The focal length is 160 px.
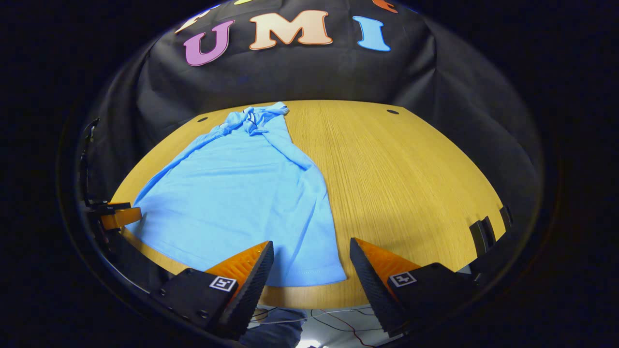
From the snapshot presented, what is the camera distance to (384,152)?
295 millimetres

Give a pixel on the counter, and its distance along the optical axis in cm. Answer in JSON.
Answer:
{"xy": [411, 183], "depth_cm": 22.3}

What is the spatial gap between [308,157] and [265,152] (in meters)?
0.095

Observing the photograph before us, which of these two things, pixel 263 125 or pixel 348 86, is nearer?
pixel 263 125

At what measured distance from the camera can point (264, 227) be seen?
17.8 centimetres

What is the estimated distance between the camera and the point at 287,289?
11.8cm

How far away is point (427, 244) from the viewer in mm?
140

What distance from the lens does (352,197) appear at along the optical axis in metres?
0.209

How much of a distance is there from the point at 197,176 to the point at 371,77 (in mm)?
783

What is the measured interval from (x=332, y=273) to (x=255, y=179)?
195 mm

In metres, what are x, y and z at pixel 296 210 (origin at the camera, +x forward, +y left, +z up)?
(0.197, 0.018, -0.048)

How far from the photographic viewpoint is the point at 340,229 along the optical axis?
0.173 m

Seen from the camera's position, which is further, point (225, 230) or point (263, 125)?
point (263, 125)

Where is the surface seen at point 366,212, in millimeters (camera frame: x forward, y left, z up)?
(189, -73, -52)

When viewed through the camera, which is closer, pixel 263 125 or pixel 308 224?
pixel 308 224

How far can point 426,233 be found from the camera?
15.2cm

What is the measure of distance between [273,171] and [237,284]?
21.4cm

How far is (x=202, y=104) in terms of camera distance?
0.583 meters
